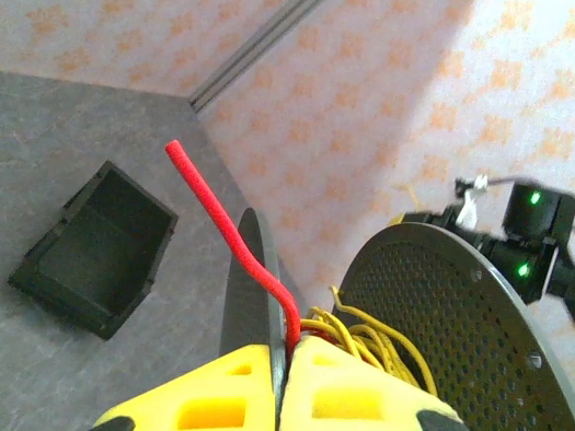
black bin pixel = 102,251
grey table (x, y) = 2,158
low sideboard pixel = can't see any low sideboard
